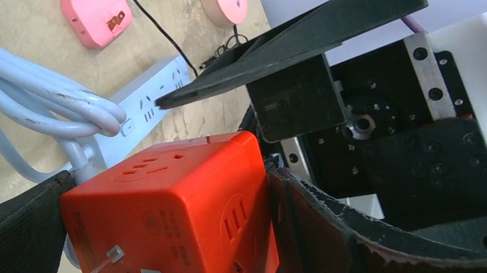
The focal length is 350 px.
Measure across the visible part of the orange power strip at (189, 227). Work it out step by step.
True span ≈ 7.0 cm
Endpoints: (73, 244), (268, 216)
Span in the image = √((268 − 73)² + (244 − 216)²) = 197 px
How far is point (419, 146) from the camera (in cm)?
15.9
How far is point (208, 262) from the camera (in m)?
0.097
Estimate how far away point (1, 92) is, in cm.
14.5
